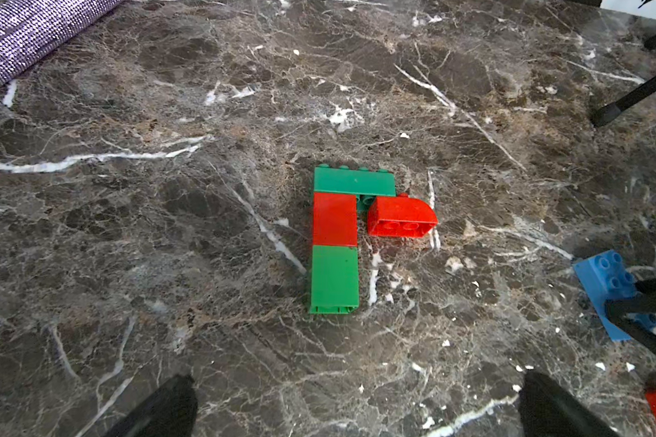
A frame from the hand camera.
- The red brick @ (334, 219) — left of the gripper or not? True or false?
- true
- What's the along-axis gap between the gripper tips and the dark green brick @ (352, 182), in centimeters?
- 17.1 centimeters
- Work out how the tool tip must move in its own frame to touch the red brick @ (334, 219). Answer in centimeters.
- left 1.3 centimeters; down 3.3 centimeters; forward 14.5 centimeters
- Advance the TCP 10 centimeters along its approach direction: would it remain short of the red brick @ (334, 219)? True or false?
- true
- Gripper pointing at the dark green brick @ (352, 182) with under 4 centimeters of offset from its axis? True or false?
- true
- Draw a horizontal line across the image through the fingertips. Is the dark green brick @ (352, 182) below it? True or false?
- false
